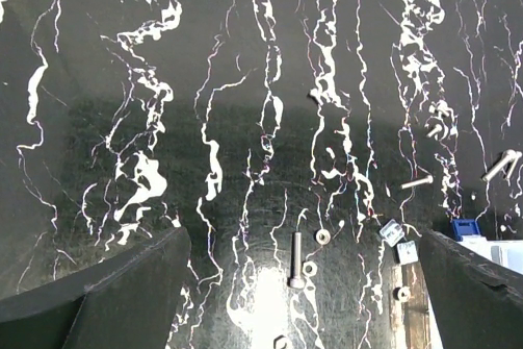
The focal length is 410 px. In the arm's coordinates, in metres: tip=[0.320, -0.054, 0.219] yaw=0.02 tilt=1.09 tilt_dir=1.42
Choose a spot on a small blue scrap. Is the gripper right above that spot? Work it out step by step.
Small blue scrap: at (464, 227)
Going straight down, the gripper lands at: (229, 255)
Error right in the picture ~ 0.226 m
Error up in the picture ~ 0.030 m
Picture right, in the arm's axes = (cos(yaw), sin(yaw)) = (cos(0.02), sin(0.02)) = (1.000, 0.020)
Picture up, in the arm's axes = (-sin(yaw), cos(yaw)) = (-0.020, 1.000)
Move = error right * picture right + error up * picture up = 0.226 * (1.000, 0.020) + 0.030 * (-0.020, 1.000) = (0.225, 0.035) m
New position = tip + move = (0.320, -0.054) + (0.225, 0.035) = (0.545, -0.019) m
Distance to move = sqrt(0.225**2 + 0.035**2) = 0.228 m
Lined up (within 0.02 m)? 0.228 >= 0.02, so no
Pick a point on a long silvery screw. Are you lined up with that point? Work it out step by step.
Long silvery screw: at (297, 281)
Going straight down, the gripper lands at: (229, 255)
Error right in the picture ~ 0.059 m
Error up in the picture ~ -0.021 m
Picture right, in the arm's axes = (cos(yaw), sin(yaw)) = (cos(0.02), sin(0.02)) = (1.000, 0.020)
Picture up, in the arm's axes = (-sin(yaw), cos(yaw)) = (-0.020, 1.000)
Move = error right * picture right + error up * picture up = 0.059 * (1.000, 0.020) + (-0.021) * (-0.020, 1.000) = (0.059, -0.020) m
New position = tip + move = (0.320, -0.054) + (0.059, -0.020) = (0.379, -0.074) m
Distance to move = sqrt(0.059**2 + (-0.020)**2) = 0.062 m
Lined up (within 0.02 m)? 0.062 >= 0.02, so no
